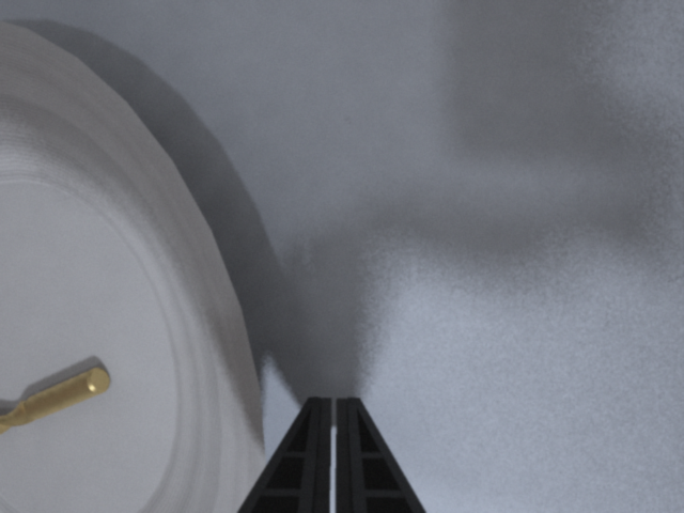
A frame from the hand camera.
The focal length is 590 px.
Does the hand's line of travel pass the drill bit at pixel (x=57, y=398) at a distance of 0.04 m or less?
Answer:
No
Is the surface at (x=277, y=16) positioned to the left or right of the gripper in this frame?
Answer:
Left
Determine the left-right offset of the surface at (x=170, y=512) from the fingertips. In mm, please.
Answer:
Left: 43 mm
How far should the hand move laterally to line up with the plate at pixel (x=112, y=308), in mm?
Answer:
Left: 60 mm
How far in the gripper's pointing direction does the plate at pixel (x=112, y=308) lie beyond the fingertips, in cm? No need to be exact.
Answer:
Roughly 4 cm
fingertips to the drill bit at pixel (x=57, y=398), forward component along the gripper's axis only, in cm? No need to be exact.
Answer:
Roughly 4 cm
